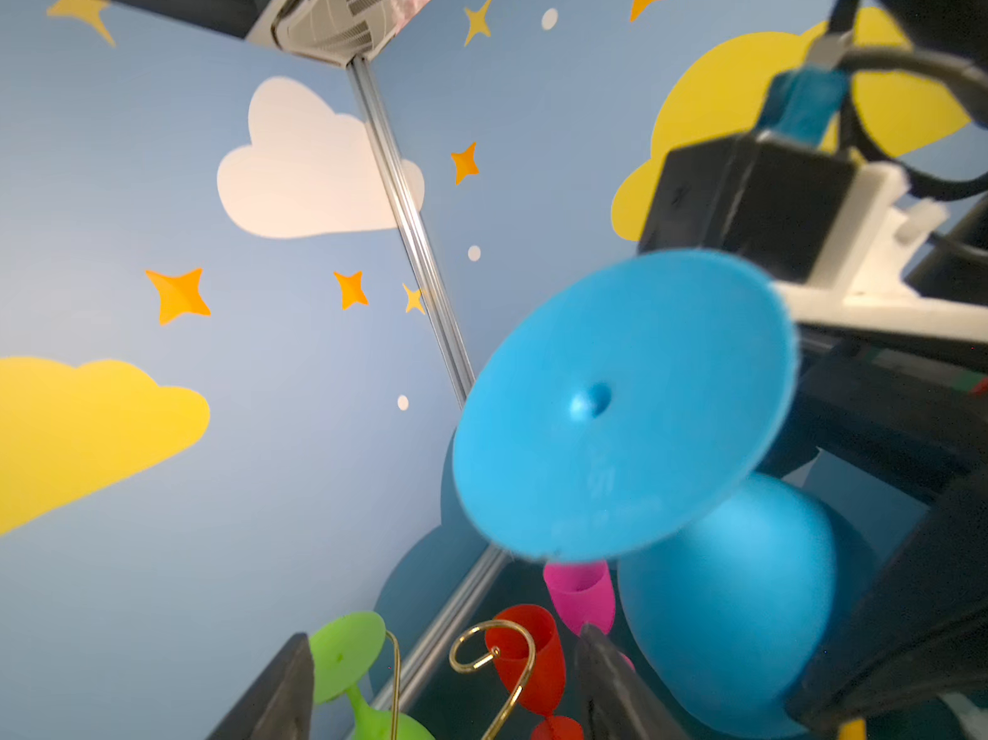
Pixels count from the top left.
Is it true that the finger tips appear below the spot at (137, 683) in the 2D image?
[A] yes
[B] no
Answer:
B
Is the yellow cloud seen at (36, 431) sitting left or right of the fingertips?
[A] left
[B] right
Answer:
A
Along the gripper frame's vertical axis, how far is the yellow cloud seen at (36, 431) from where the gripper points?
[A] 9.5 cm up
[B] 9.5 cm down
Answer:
B
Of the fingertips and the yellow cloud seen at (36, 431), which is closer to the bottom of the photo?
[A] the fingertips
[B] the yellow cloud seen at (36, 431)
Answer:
A
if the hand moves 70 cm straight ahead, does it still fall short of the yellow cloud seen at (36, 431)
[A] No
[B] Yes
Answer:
A
